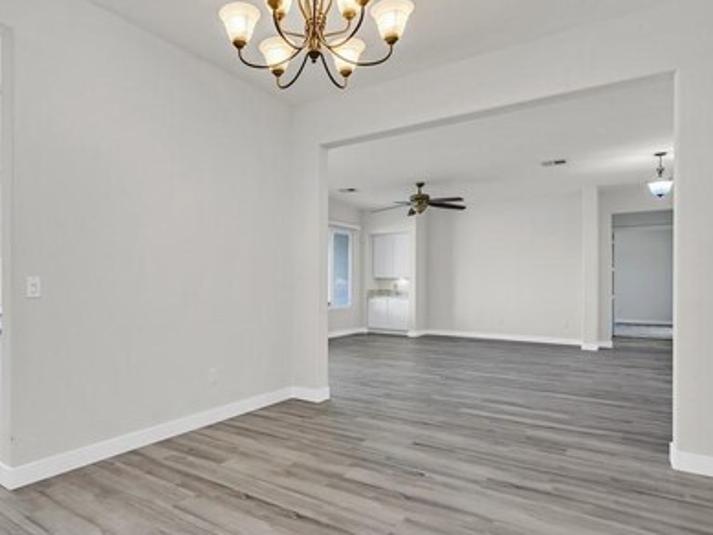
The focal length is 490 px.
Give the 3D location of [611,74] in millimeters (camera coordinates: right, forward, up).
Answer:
(1611, 3633, 1261)

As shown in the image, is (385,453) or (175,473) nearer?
(175,473)

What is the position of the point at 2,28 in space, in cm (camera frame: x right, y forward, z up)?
(-196, 246, 133)

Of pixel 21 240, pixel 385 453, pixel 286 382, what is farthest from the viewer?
pixel 286 382

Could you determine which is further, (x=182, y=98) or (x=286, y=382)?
(x=286, y=382)

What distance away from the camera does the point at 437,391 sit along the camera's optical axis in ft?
17.9

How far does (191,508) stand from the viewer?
7.77 feet

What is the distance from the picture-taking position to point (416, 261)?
36.5 feet

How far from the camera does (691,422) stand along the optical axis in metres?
3.40

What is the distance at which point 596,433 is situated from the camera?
4.12 meters

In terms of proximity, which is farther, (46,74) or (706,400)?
(706,400)

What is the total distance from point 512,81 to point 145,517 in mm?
3749

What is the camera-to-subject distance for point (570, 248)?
33.5 ft

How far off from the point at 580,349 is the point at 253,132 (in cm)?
739

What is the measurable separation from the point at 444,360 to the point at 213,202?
4.98 meters

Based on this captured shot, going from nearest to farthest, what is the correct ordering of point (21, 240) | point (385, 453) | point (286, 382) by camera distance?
point (21, 240)
point (385, 453)
point (286, 382)

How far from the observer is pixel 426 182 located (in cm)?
899

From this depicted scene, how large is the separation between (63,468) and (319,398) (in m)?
2.46

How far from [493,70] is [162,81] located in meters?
2.47

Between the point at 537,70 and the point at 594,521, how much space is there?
292 centimetres

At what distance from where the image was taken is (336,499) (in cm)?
261

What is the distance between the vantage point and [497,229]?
35.6ft

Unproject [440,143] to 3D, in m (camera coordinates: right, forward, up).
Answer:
(0.99, 6.62, 1.56)
